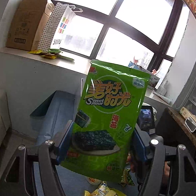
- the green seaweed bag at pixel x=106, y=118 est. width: 6.7cm
